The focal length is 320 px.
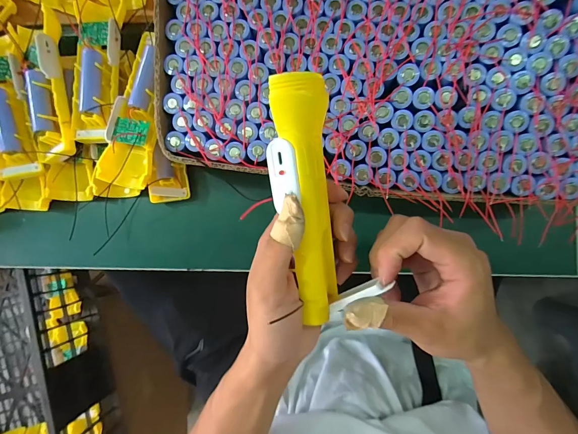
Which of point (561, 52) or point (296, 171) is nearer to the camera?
point (296, 171)

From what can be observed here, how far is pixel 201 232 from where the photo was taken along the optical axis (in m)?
0.372

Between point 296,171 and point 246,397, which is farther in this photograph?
point 246,397

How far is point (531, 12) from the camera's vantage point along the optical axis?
0.252 meters

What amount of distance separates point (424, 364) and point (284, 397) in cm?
19.4

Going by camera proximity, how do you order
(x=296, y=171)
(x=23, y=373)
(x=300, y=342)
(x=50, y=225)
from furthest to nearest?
(x=23, y=373) > (x=50, y=225) > (x=300, y=342) > (x=296, y=171)

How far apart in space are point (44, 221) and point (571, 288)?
1420 millimetres

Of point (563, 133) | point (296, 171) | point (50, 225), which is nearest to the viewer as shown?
point (296, 171)

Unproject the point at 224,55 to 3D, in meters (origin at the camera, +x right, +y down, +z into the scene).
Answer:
(-0.056, -0.140, 0.273)

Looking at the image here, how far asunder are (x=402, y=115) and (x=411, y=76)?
3.2 centimetres

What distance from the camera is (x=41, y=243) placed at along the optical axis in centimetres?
37.1

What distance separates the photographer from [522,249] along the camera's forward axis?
39.4cm

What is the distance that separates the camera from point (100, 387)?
535 mm

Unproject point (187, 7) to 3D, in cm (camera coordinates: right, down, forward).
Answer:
(-8.9, -18.4, 27.6)

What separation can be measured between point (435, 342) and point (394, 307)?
4.3cm

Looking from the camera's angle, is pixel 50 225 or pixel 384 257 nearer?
pixel 384 257

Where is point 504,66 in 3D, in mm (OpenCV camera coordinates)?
(177, -123, 259)

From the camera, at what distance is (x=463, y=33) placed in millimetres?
264

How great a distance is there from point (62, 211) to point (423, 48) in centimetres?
41.6

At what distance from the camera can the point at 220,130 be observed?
0.272m

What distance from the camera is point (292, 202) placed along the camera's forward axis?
18.7 centimetres

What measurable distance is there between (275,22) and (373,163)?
0.147m

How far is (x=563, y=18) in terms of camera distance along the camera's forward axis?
0.827 ft
